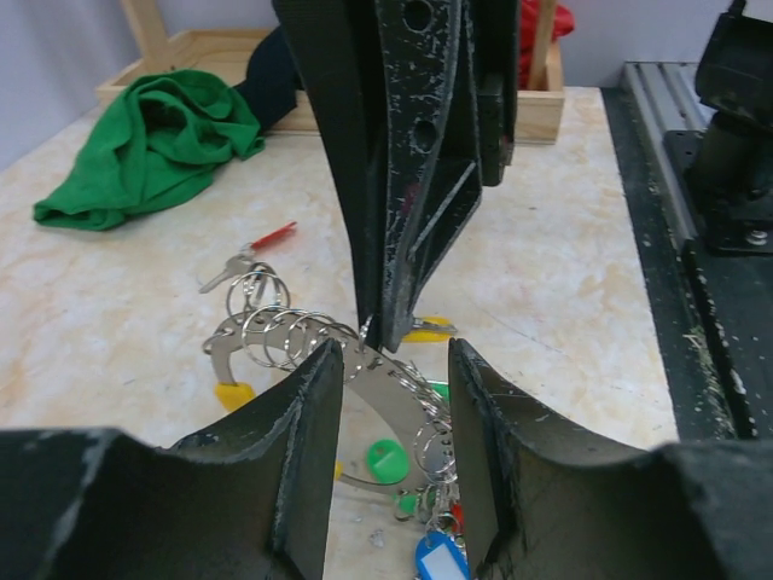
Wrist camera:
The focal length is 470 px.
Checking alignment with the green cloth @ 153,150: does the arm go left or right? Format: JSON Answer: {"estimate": "left"}
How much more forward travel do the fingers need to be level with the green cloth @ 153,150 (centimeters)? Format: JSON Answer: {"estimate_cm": 32.3}
